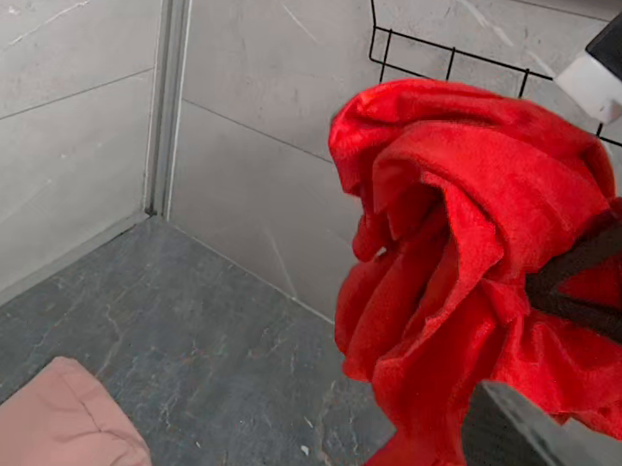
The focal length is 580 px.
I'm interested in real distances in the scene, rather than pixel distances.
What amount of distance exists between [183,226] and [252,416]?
0.39 metres

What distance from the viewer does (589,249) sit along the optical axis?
315 mm

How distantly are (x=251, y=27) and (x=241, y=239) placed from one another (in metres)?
0.32

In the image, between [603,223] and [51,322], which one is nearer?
[603,223]

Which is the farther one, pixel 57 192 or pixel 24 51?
pixel 57 192

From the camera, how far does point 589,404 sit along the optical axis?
34.5 centimetres

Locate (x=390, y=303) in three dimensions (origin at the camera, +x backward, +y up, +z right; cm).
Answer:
(-34.9, -3.3, 3.9)

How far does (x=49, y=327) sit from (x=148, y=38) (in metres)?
0.40

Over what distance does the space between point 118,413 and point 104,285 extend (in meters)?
0.21

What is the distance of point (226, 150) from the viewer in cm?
89.0

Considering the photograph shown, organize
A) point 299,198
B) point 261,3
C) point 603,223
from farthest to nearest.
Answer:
point 299,198 → point 261,3 → point 603,223

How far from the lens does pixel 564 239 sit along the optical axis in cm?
31.8

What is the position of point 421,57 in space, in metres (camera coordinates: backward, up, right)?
(-0.703, 0.198, 0.127)

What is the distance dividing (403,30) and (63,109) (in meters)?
0.45

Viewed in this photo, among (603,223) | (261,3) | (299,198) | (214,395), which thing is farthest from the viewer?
(299,198)

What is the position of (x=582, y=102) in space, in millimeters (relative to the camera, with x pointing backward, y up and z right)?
(-301, 61, 125)

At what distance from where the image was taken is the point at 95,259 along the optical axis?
2.696 feet

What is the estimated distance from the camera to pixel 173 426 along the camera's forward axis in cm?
65.2

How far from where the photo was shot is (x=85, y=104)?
0.74 metres

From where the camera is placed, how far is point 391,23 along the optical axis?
70.0 cm

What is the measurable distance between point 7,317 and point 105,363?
5.64 inches

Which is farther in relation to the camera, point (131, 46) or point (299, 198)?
point (299, 198)

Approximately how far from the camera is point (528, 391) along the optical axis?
1.087ft
